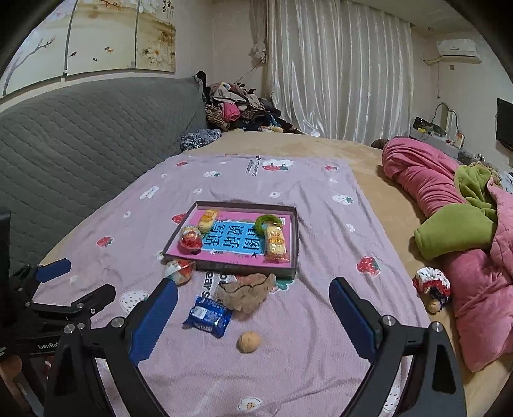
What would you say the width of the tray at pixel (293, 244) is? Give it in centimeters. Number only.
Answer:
32.0
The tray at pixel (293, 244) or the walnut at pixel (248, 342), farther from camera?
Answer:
tray
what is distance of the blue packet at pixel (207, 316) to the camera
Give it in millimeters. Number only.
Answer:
296
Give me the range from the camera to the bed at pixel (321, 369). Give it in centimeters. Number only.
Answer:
22.9
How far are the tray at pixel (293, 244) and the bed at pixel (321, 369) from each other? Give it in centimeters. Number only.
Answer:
29.6
